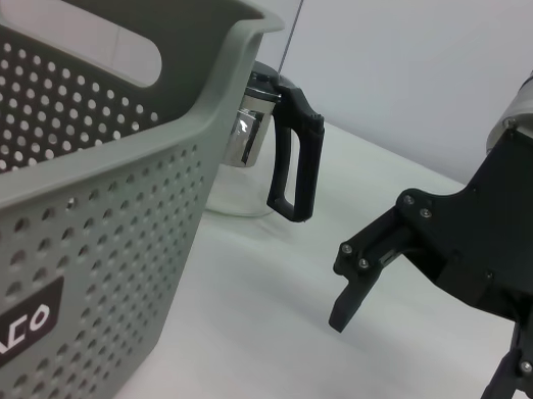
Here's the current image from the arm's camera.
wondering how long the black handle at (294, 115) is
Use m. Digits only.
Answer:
0.108
